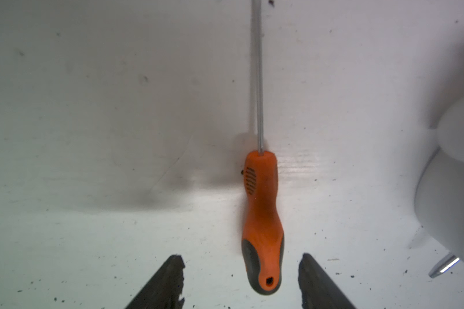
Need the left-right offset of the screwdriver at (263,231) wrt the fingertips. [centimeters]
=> right by 1.2cm
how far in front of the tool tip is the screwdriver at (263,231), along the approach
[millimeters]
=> 14mm
